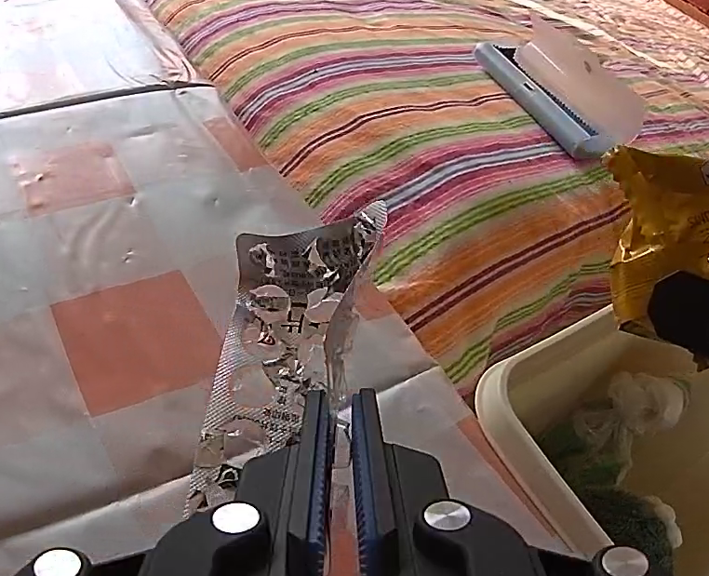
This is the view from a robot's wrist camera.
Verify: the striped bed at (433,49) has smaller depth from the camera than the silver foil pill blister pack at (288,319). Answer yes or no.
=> no
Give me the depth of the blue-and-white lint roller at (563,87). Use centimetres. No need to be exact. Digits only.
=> 44
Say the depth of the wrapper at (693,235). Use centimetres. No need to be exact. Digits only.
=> 13
